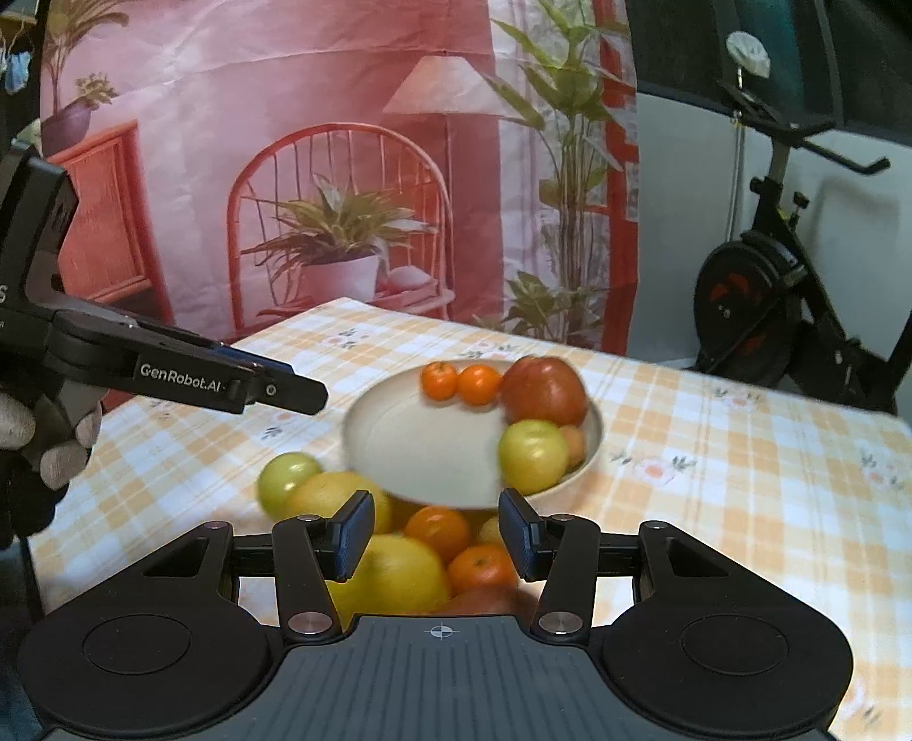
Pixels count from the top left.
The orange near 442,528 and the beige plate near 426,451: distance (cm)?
11.5 cm.
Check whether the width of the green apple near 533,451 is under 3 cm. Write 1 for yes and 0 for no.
0
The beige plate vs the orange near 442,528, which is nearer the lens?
The orange.
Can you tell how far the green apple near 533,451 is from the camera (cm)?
25.1 cm.
